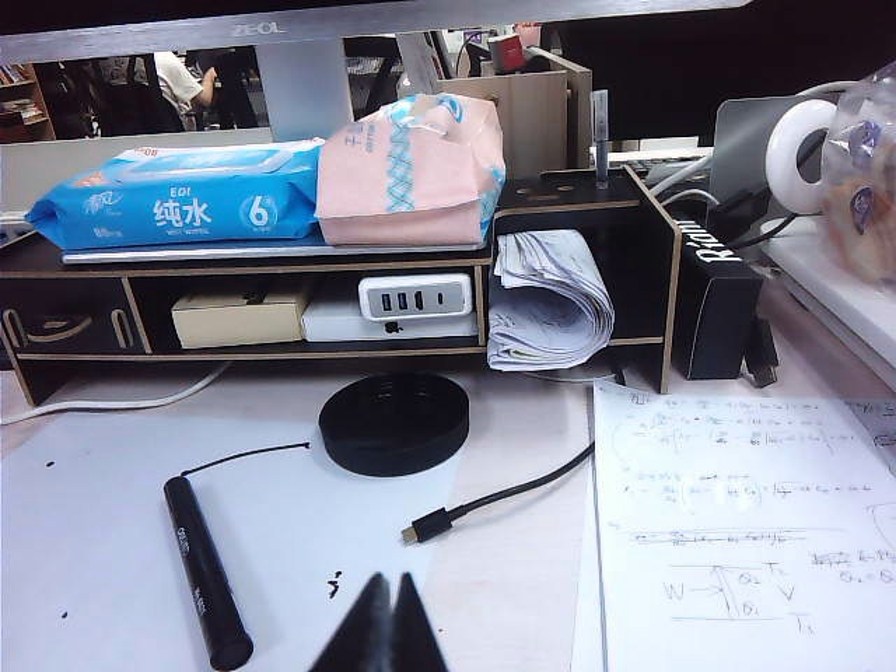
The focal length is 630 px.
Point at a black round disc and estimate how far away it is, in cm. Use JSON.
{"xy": [392, 419], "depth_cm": 42.3}
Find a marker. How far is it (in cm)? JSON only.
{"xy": [206, 566], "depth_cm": 31.4}
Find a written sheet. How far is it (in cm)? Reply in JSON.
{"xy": [742, 531], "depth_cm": 32.7}
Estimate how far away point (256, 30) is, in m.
0.429
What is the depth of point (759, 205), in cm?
61.2
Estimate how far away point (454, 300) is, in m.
0.433
